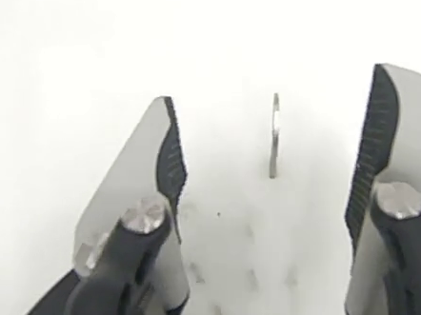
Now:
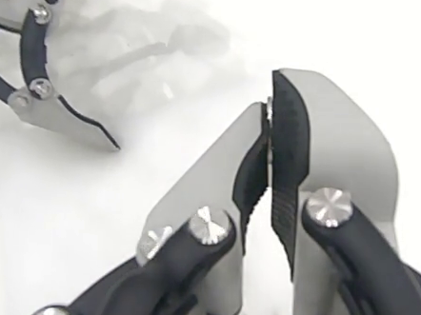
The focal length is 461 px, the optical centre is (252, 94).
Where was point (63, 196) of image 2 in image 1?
[53, 86]
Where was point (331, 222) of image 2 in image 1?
moved
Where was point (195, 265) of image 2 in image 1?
on the gripper
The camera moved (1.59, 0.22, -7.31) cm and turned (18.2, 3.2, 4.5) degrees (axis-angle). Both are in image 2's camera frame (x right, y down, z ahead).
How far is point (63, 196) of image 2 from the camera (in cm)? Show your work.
Same point in image 1: (53, 86)
Lens distortion: too large to triangulate
Depth ≈ 22.0 cm
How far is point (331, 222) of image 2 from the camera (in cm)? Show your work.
Same point in image 1: it moved, so can't triangulate
Depth ≈ 8.0 cm
